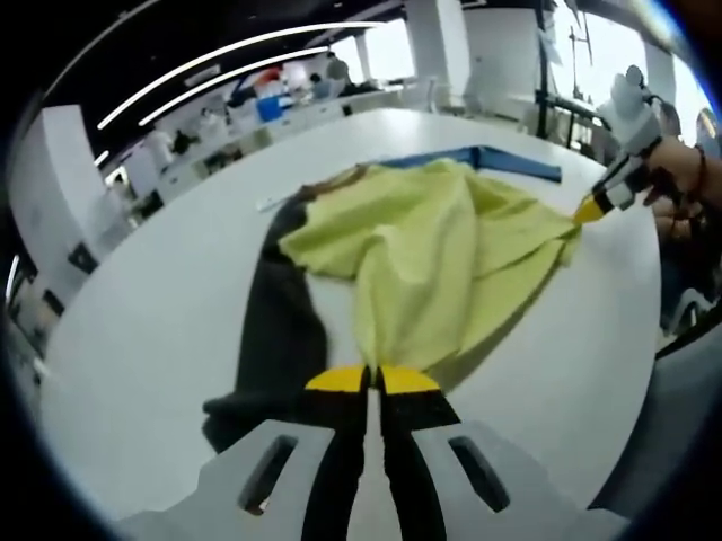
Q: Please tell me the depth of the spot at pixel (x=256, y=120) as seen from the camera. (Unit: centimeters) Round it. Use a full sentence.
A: The spot at pixel (x=256, y=120) is at a depth of 178 cm.
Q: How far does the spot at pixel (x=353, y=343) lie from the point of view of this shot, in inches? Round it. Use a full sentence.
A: In this image, the depth of the spot at pixel (x=353, y=343) is roughly 7 in.
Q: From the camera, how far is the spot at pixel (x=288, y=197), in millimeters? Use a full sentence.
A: The spot at pixel (x=288, y=197) has a depth from the camera of 406 mm.
